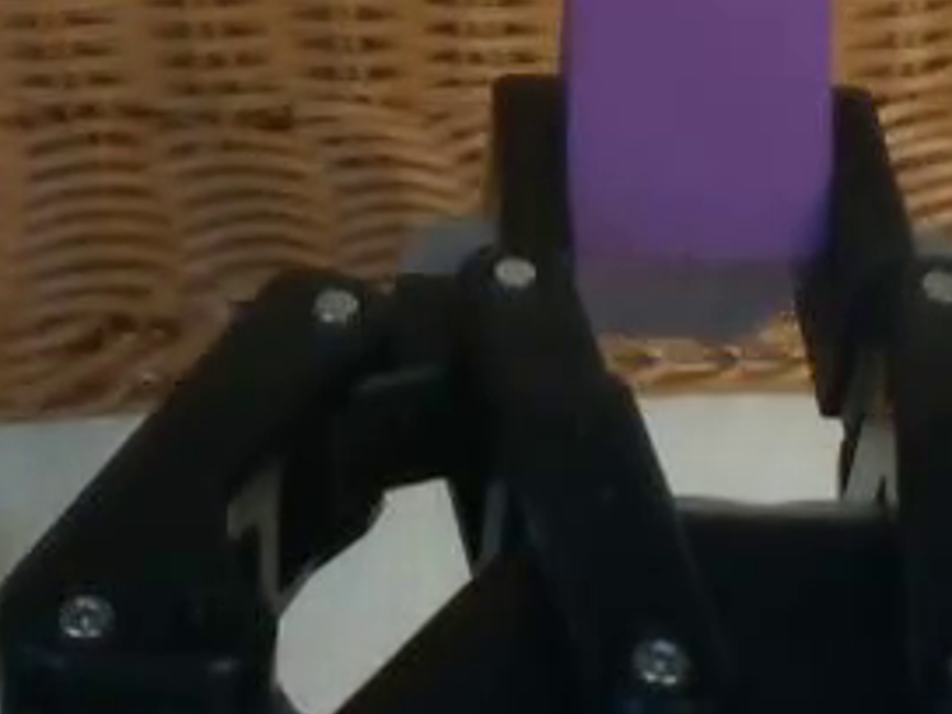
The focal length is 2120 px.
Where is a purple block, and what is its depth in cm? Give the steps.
Location: (698, 22)
Edges: (568, 110), (831, 110)
Size in the image = 831 - 568 = 263 px
Real size ≈ 2.6 cm
Distance = focal length · real size / size in the image = 2120 · 2.6 / 263 = 21.0 cm
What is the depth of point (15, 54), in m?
0.361
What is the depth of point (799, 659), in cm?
14.3
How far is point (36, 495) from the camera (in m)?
0.411
